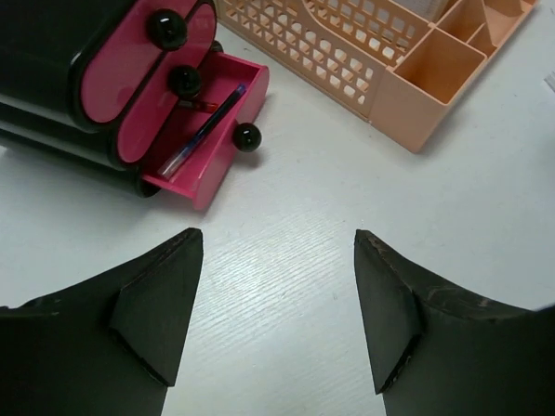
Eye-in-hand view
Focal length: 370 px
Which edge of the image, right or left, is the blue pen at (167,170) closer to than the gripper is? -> Left.
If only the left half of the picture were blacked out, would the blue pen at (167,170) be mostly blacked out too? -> Yes.
